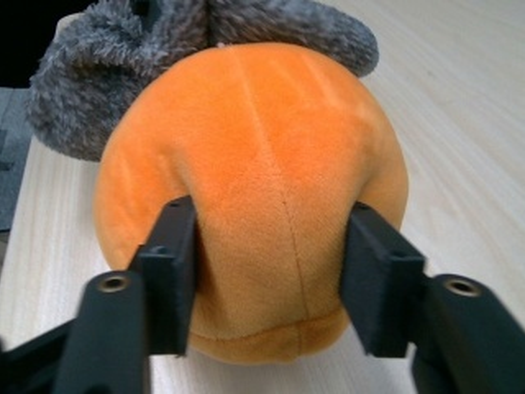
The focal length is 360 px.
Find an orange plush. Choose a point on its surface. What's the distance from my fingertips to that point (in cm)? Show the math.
Where the fingertips would meet: at (257, 217), depth ≈ 11.2 cm
Orange plush: at (256, 133), depth ≈ 8.6 cm
Ahead = object depth - fingertip depth = 8.6 - 11.2 = -2.6 cm
Right of the fingertips ≈ -0.2 cm
Down from the fingertips ≈ -2.2 cm
Distance = √(ahead² + right² + down²) = √((-2.6)² + (-0.2)² + (-2.2)²) = 3.4 cm
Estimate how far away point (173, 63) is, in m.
0.130
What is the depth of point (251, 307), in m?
0.088
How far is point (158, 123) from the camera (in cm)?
9.4
